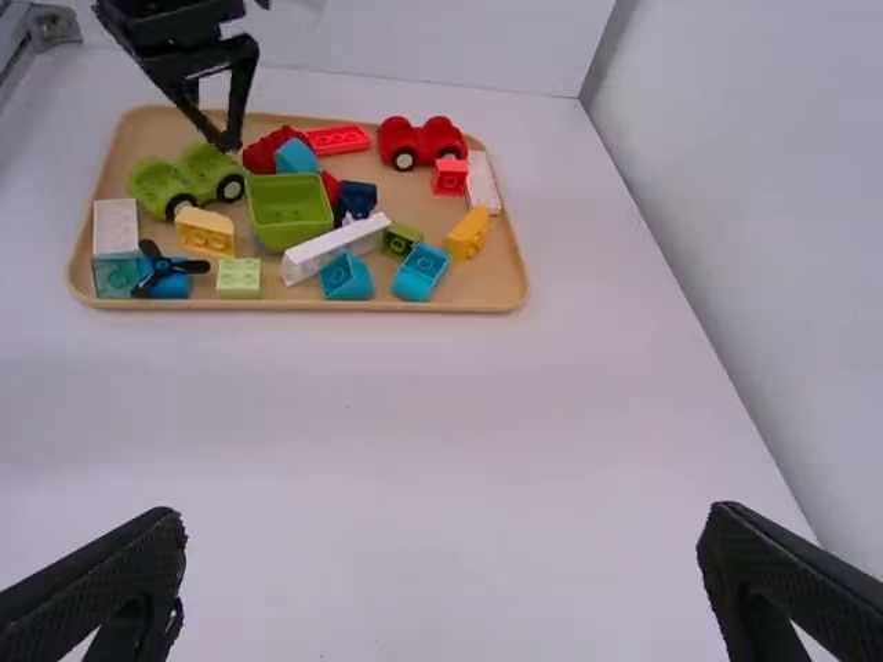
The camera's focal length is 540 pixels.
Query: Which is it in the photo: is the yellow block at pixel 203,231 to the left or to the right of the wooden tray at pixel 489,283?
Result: Left.
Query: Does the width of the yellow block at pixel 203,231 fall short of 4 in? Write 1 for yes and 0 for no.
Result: 1
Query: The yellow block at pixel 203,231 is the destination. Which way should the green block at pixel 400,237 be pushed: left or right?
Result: Left.
